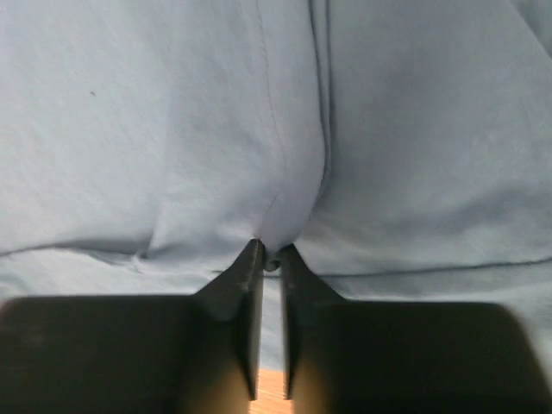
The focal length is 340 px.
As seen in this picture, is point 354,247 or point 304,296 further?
point 354,247

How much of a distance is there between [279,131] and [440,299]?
97 mm

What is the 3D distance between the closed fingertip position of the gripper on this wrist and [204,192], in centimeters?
5.1

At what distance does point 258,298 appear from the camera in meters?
0.108

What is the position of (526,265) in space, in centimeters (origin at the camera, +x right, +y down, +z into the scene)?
(9.0, 2.1, 12.0)

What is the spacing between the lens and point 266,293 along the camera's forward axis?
195 millimetres

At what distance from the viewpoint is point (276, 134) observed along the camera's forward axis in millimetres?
141

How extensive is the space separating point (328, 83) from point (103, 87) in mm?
121

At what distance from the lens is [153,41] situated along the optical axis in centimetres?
14.5

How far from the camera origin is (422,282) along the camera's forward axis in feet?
0.462

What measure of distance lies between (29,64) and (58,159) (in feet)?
0.199

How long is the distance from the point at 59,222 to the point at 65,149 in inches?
3.23

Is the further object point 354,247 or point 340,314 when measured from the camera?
point 354,247

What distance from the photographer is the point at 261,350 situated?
22.7 cm

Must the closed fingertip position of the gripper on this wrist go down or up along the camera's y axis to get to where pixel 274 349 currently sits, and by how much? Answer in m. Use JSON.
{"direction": "down", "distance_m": 0.076}

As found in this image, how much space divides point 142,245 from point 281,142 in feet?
0.450

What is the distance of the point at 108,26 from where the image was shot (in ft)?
0.497

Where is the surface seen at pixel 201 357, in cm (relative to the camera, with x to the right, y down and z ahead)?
(-1.1, 2.1, 4.8)

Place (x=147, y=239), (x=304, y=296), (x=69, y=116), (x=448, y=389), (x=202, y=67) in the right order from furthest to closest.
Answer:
1. (x=147, y=239)
2. (x=69, y=116)
3. (x=202, y=67)
4. (x=304, y=296)
5. (x=448, y=389)

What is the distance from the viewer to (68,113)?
0.194m

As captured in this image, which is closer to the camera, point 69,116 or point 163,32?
point 163,32

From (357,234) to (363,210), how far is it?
0.013m

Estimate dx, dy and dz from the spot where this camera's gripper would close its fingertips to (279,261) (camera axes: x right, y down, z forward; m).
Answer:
(0.004, 0.007, 0.004)

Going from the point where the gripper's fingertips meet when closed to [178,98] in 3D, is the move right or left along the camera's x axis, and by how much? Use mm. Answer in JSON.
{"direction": "left", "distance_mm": 43}

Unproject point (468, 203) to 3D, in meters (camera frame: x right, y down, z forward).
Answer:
(0.068, -0.001, 0.120)

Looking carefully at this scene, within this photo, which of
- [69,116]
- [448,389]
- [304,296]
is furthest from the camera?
[69,116]

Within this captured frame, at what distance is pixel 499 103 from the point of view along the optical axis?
10.1 cm
